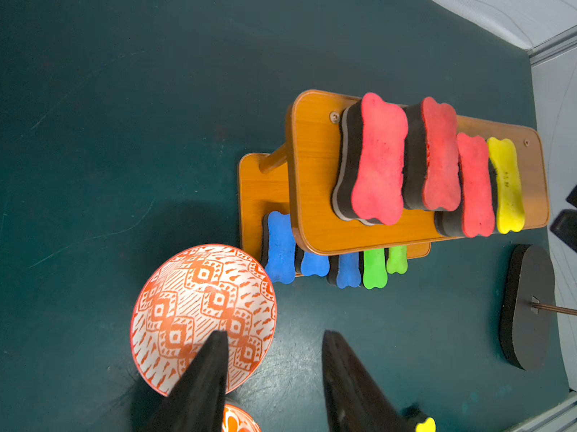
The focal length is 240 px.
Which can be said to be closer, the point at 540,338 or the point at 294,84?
the point at 294,84

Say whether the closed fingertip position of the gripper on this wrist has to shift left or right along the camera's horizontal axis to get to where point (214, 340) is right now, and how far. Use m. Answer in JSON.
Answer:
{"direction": "left", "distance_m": 0.022}

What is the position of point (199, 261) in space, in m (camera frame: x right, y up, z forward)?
(-0.082, -0.039, 0.220)

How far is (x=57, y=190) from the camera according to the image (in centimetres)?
20.0

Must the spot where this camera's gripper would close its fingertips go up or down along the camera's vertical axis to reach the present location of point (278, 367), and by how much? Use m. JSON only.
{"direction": "down", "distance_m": 0.112}

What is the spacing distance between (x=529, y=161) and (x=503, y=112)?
1.203 ft

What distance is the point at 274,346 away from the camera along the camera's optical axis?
0.277 meters

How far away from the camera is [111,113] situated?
0.220 metres

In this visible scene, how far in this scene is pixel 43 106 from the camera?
198 millimetres

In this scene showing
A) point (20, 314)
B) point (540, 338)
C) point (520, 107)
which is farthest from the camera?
point (520, 107)

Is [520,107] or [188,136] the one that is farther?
[520,107]

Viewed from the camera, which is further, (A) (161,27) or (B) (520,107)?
(B) (520,107)

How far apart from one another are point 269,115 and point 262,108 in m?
0.011

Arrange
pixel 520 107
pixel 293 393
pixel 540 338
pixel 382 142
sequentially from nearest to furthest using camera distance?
1. pixel 382 142
2. pixel 293 393
3. pixel 540 338
4. pixel 520 107

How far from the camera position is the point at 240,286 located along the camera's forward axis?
0.794ft

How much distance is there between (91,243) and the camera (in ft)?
0.687

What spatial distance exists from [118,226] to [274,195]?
158 mm

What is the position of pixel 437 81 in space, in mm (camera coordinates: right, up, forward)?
(258, 220, 430)

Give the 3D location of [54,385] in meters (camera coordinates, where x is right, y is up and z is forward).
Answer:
(-0.194, -0.131, 0.194)

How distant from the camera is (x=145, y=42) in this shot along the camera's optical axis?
235mm

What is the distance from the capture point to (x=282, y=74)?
30.1 centimetres

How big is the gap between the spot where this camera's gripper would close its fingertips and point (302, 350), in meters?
0.221

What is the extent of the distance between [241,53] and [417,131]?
0.733 feet

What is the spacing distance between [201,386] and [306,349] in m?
0.254

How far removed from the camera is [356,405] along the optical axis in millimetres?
66

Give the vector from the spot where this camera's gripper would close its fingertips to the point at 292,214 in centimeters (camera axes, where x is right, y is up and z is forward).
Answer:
(0.7, 4.9, 4.6)

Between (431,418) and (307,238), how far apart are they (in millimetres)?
405
